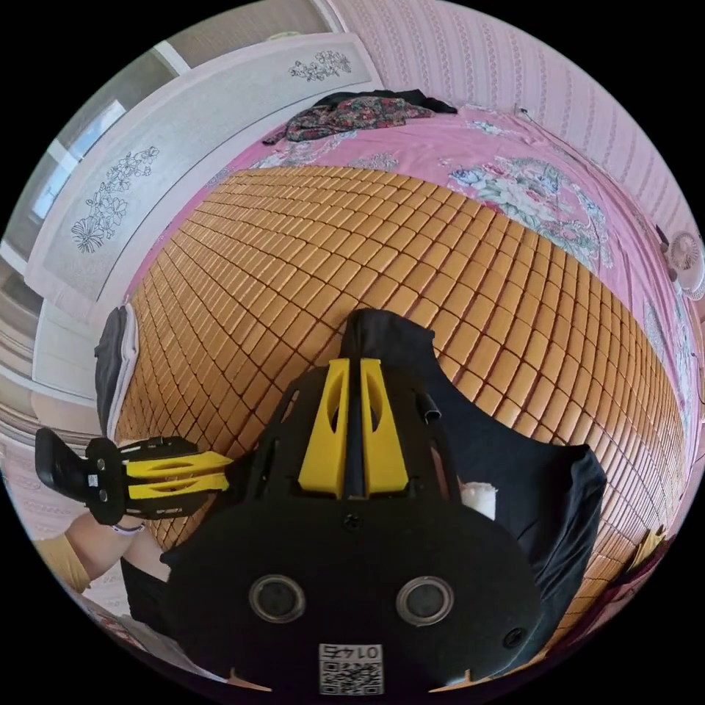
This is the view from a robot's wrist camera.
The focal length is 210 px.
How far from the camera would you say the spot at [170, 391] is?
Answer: Close to 24 centimeters.
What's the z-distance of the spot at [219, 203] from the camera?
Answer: That's 37 centimeters.
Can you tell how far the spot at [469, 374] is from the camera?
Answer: I'd say 16 centimeters.
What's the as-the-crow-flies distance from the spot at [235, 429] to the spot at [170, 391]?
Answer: Around 15 centimeters, point to point.
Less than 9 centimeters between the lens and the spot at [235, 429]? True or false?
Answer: false
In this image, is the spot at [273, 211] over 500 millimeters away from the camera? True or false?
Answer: false
